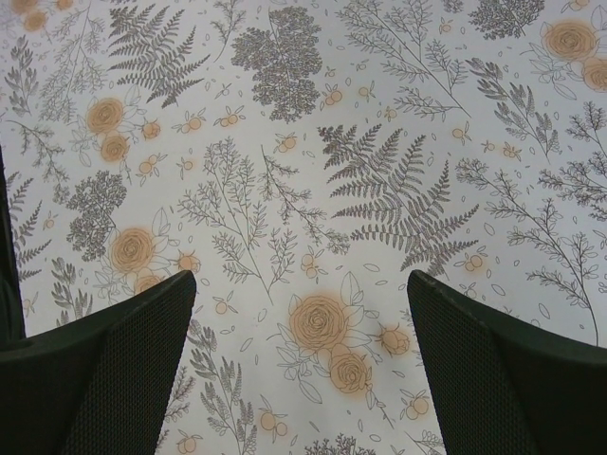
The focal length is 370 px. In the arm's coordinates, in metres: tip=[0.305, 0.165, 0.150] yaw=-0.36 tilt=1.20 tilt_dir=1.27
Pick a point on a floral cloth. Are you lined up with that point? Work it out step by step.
Floral cloth: pixel (298, 152)
Going straight down, the gripper lands at: (328, 314)
Offset right in the image ≈ -0.024 m
Offset up in the image ≈ 0.136 m
Image right, in the arm's axes = (cos(yaw), sin(yaw)) = (cos(-0.36), sin(-0.36)) = (0.936, -0.352)
Image up, in the arm's axes = (-sin(yaw), cos(yaw)) = (0.352, 0.936)
Move = offset right × image right + offset up × image up = -0.024 × (0.936, -0.352) + 0.136 × (0.352, 0.936) = (0.025, 0.136) m
New position = tip + move = (0.305, 0.165) + (0.025, 0.136) = (0.330, 0.301) m
Length of the move = √(0.025² + 0.136²) = 0.138 m
Lined up (within 0.02 m)? 0.138 ≥ 0.02, so no
